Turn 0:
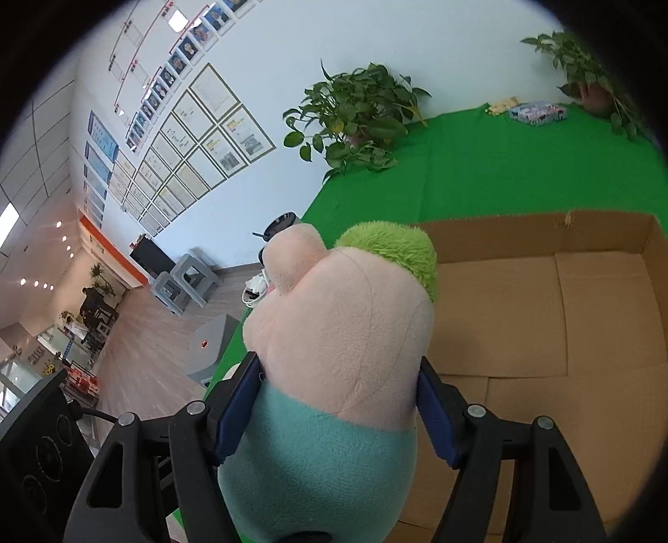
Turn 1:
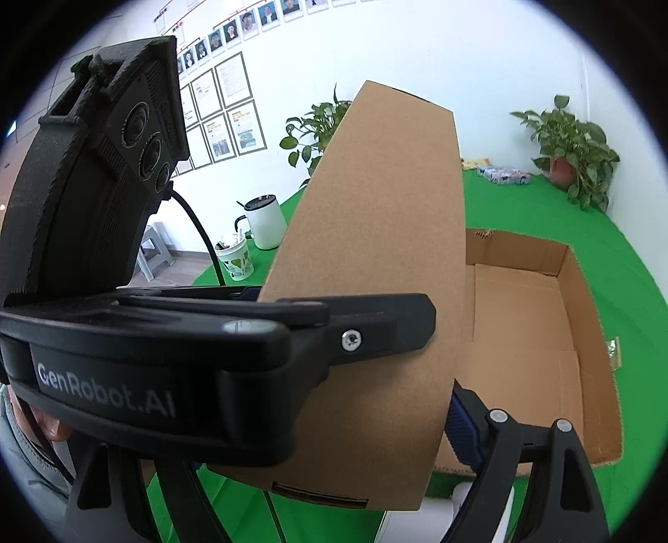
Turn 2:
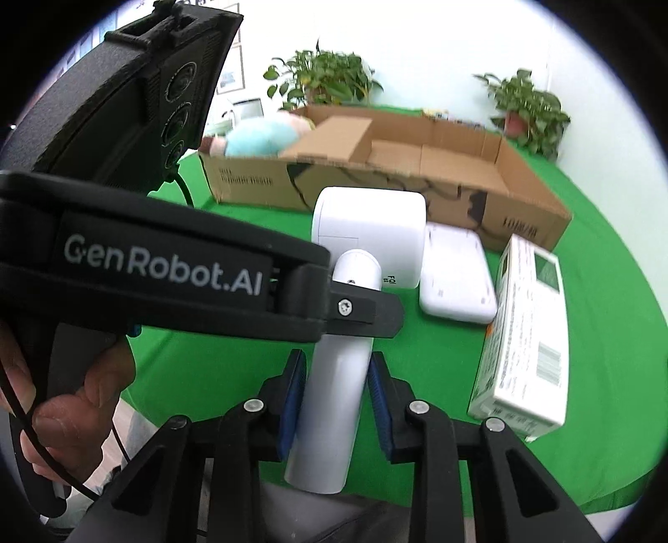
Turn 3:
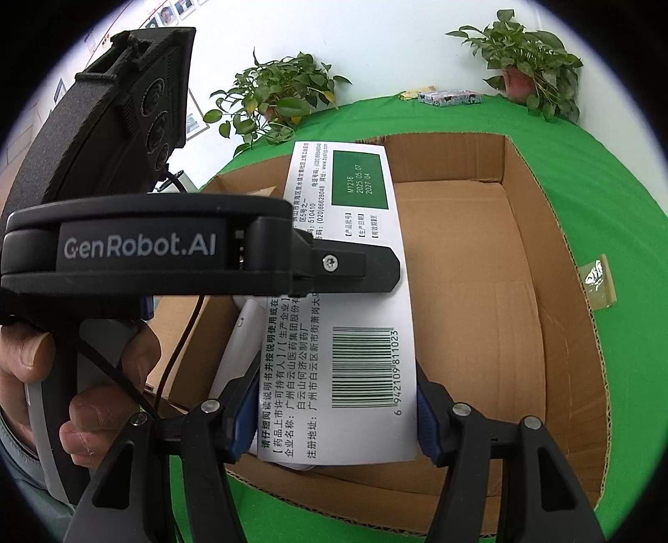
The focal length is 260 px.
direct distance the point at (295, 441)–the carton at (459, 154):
34.1 cm.
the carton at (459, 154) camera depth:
26.9 cm.
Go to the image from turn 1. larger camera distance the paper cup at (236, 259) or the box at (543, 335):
The paper cup.
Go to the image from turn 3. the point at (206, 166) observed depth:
133.4 cm.
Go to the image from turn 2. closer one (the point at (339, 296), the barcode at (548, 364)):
The point at (339, 296).
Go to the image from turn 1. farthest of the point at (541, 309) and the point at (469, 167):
The point at (469, 167).
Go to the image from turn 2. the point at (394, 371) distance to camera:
17.1 cm.
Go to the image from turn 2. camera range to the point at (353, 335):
9.5 cm.
